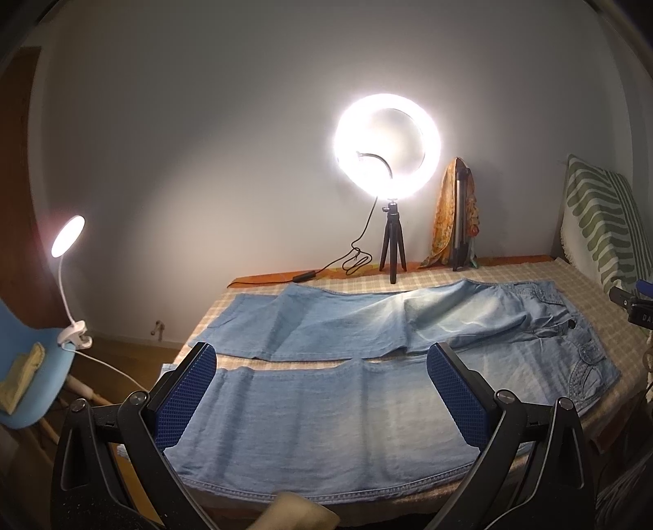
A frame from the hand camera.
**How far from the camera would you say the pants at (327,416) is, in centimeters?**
29.6 cm

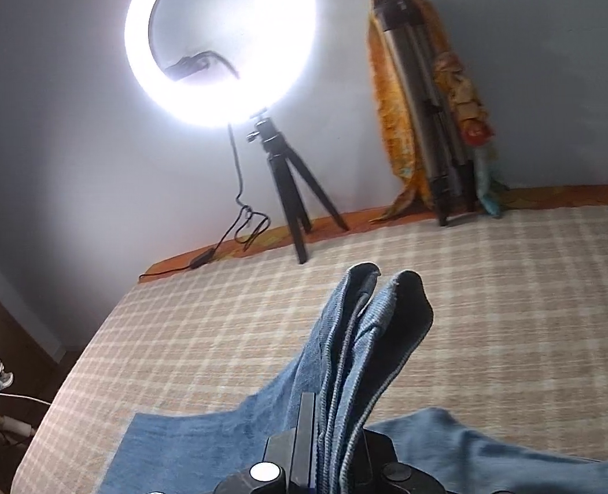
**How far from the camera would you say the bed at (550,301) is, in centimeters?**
27.8 cm

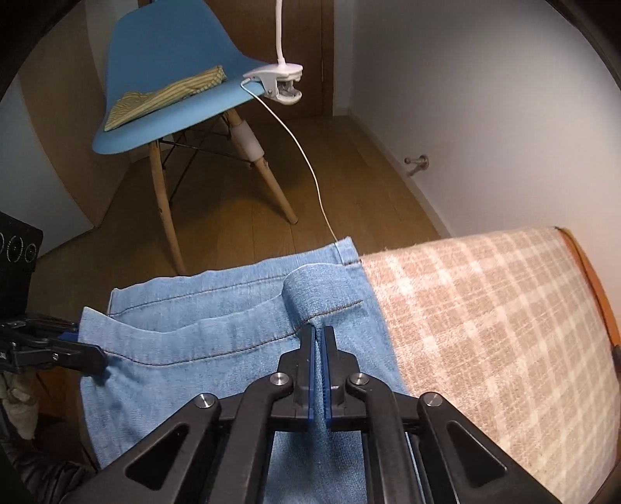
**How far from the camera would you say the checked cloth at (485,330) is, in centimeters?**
14.2 cm

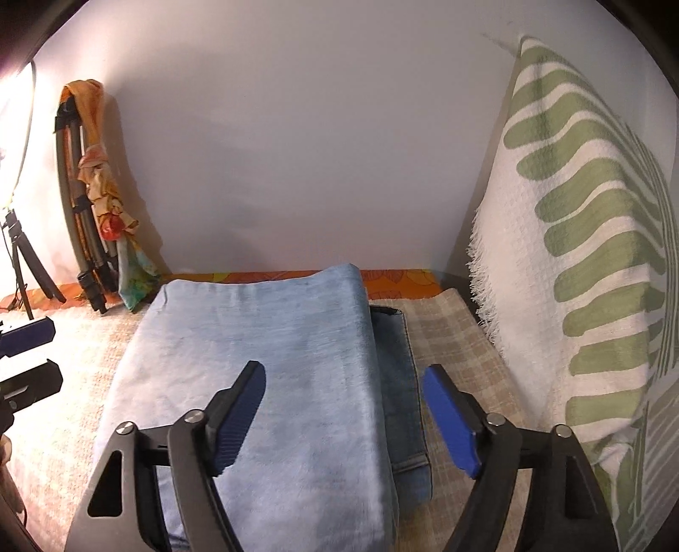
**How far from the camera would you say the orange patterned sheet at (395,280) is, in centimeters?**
37.0 cm

